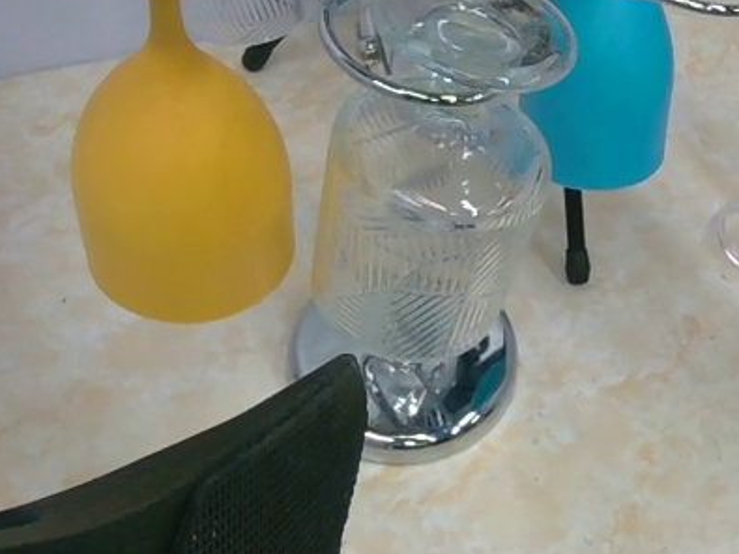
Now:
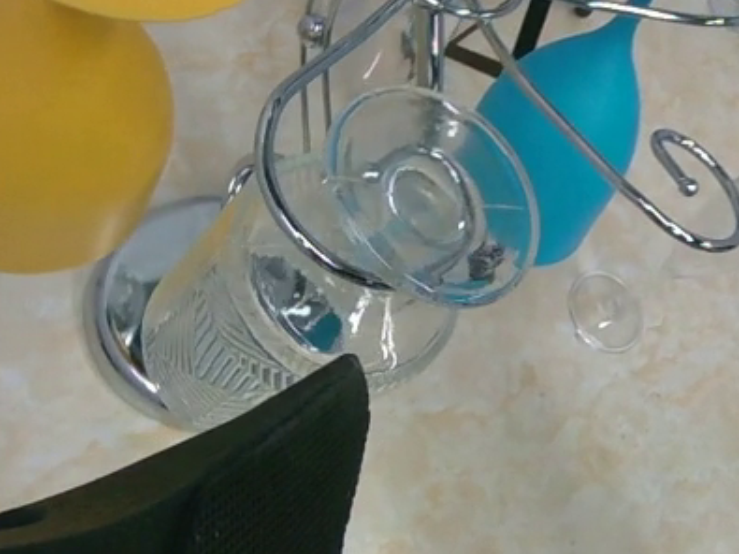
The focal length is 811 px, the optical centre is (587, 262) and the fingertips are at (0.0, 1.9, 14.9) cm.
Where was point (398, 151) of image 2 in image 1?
[434, 10]
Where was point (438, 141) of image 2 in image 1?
out of view
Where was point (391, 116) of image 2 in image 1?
out of view
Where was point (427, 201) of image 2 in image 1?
[473, 38]
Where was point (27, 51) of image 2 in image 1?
[151, 101]
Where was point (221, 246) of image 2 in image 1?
[342, 180]
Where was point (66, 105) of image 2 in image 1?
[193, 135]
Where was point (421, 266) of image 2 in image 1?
[486, 75]
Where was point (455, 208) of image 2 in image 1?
[497, 36]
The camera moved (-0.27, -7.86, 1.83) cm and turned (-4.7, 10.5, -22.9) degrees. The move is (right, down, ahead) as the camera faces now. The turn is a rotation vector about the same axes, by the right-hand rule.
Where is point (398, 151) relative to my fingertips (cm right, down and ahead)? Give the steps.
Same point in image 1: (434, 10)
Lens distortion: small
Corrected for the turn = (434, 10) rotated by (4.7, -10.5, 22.9) degrees = (404, -150)
Parallax in y = -150 - 151 = -301 px
Pixels from centre = -150 - 262 = -412 px
Depth = (focal length * move down - pixels from centre * move ahead) / parallax = (811 * (-7.86) - (-412) * 1.83) / (-301) = (-6374.46 - (-753.96)) / (-301) = -5620.5 / (-301) = 18.7 cm
Right of the camera = (x - centre x) * depth / focal length = (398 - 587) * 18.7 / 811 = -4.4 cm
Down from the camera = (y - centre y) * depth / focal length = (151 - 262) * 18.7 / 811 = -2.6 cm
Offset = (right, down, depth) - fingertips = (-4.4, -2.6, 18.7) - (0.0, 1.9, 14.9) = (-4.4, -4.5, 3.8) cm
Is that point where the fingertips would close? no
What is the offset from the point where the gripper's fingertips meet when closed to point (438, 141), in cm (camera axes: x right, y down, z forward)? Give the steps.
Same point in image 1: out of view, so can't triangulate
Estimated depth ~ 19.5 cm
Right of the camera = (x - centre x) * depth / focal length = (438 - 587) * 19.5 / 811 = -3.6 cm
Down from the camera = (y - centre y) * depth / focal length = (141 - 262) * 19.5 / 811 = -2.9 cm
Offset = (right, down, depth) - fingertips = (-3.6, -2.9, 19.5) - (0.0, 1.9, 14.9) = (-3.6, -4.8, 4.6) cm
Is that point where the fingertips would close? no
